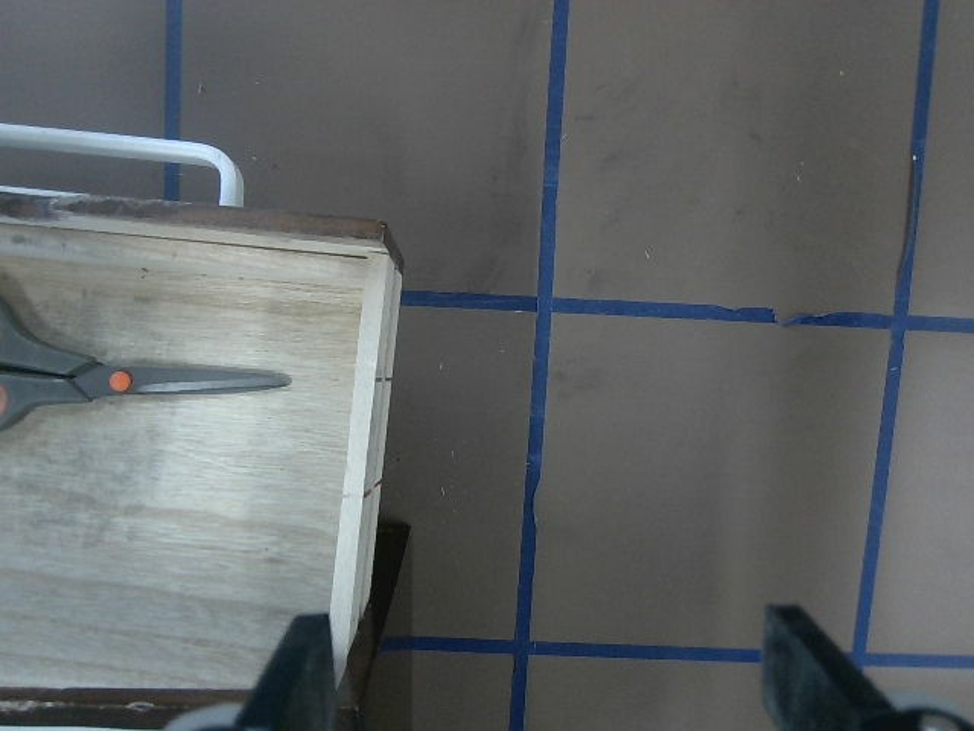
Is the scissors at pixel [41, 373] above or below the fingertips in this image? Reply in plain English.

The scissors at pixel [41, 373] appears above the fingertips in the image.

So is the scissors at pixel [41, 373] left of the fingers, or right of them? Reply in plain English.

The scissors at pixel [41, 373] is positioned to the gripper's left.

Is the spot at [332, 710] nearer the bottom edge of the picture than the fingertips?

Yes.

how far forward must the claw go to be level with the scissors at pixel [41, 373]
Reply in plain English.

Ignoring sideways offset, the scissors at pixel [41, 373] is ahead of the fingertips along the gripper's pointing direction by 0.190 metres.

